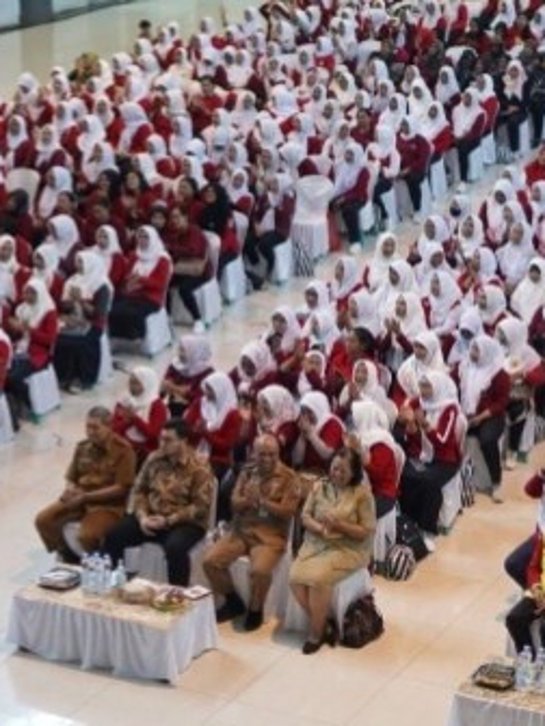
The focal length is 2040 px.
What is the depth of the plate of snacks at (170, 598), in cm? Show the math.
Edges: (151, 599), (185, 599)
Actual size ≈ 18.3 cm
Apparent size = 185 − 151 = 34 px
Depth = focal length × actual size ÷ apparent size = 2040 × 18.3 ÷ 34 = 1098.0 cm
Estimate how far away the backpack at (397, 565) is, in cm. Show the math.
Edges: (399, 544), (399, 581)
Actual size ≈ 22.6 cm
Apparent size = 581 − 544 = 37 px
Depth = focal length × actual size ÷ apparent size = 2040 × 22.6 ÷ 37 = 1246.1 cm
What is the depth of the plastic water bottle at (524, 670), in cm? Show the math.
Edges: (525, 646), (527, 690)
Actual size ≈ 21.7 cm
Apparent size = √((527 − 525)² + (690 − 646)²) = 44 px
Depth = focal length × actual size ÷ apparent size = 2040 × 21.7 ÷ 44 = 1006.1 cm
